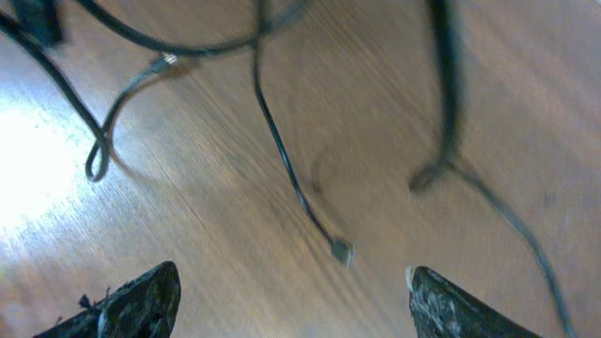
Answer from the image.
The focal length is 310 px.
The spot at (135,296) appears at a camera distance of 7.1 cm.
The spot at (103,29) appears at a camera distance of 35.4 cm.
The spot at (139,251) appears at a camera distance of 31.0 cm.
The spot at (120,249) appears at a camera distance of 31.1 cm.
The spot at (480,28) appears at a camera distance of 33.1 cm.
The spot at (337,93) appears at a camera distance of 32.6 cm.
